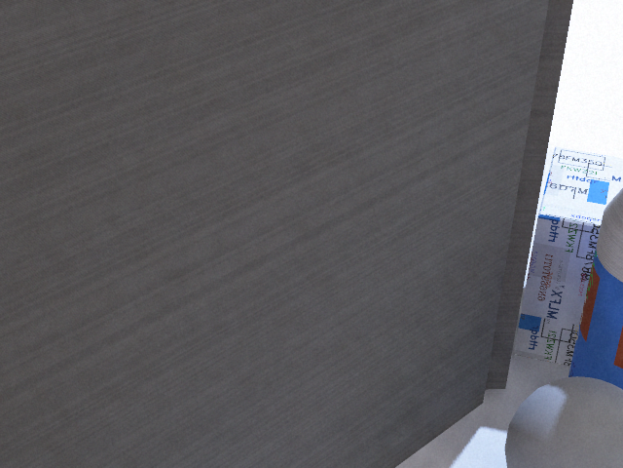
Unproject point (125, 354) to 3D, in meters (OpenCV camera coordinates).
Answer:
(-0.052, 0.033, 0.340)

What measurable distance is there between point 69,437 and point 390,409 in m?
0.16

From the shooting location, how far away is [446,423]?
1.672 feet

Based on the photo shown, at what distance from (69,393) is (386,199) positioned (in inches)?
5.06

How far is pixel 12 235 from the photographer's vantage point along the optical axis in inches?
11.48

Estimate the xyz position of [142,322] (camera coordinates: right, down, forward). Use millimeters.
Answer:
(-47, 24, 340)

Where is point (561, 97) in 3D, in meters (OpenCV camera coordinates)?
(0.158, -0.087, 0.776)

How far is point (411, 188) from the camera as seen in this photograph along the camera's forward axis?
16.24 inches

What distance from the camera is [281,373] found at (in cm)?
40.3

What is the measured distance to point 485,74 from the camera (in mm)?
416

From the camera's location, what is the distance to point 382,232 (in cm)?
41.1

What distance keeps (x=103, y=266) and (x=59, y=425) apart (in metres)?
0.05

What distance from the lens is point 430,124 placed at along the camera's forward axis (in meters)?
0.40

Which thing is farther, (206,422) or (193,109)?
(206,422)

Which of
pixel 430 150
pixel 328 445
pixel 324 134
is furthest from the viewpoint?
pixel 328 445

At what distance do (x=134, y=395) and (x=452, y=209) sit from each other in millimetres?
144

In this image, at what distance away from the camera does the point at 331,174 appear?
376 millimetres

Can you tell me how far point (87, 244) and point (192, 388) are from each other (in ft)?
0.25

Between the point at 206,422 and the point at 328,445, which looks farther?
the point at 328,445

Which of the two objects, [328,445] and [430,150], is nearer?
[430,150]

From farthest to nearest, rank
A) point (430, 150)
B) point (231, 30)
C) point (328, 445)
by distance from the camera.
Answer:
1. point (328, 445)
2. point (430, 150)
3. point (231, 30)

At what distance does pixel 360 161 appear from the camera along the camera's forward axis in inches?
15.12

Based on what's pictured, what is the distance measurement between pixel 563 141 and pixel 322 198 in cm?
38.0
